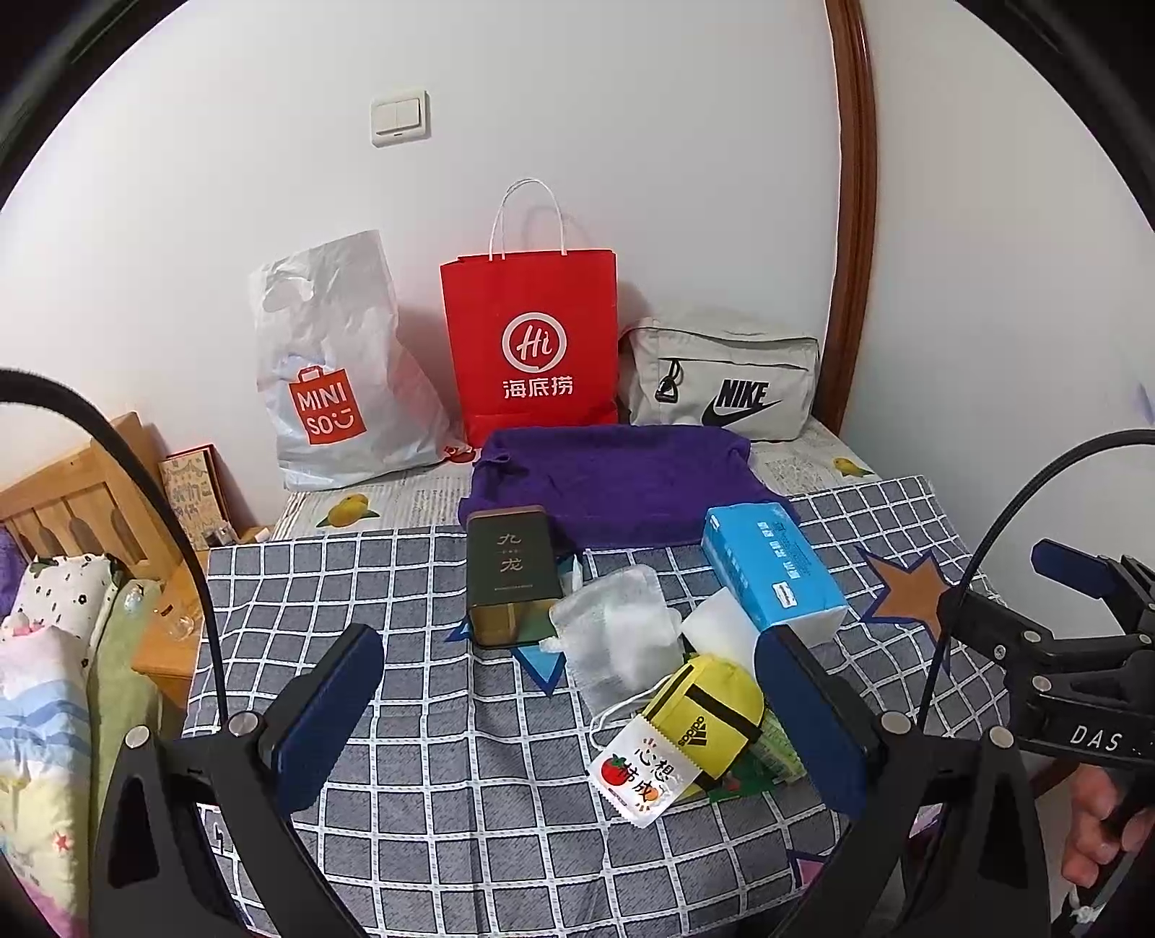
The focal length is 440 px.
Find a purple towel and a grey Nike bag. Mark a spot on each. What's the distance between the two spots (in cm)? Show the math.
Purple towel: pixel (611, 486), depth ≈ 55.4 cm
Grey Nike bag: pixel (728, 369), depth ≈ 60.7 cm
Gap in the image plane ≈ 25.3 cm
Depth gap = 60.7 - 55.4 = 5.3 cm
Straight-line distance = √(gap in the image plane² + depth gap²) = √(25.3² + 5.3²) = 25.8 cm
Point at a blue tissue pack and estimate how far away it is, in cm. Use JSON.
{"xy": [759, 555], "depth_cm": 37.5}
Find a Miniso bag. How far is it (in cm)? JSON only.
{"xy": [354, 412], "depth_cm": 48.6}
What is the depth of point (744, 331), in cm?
62.3
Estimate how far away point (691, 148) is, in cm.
53.2
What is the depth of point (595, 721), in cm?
30.7
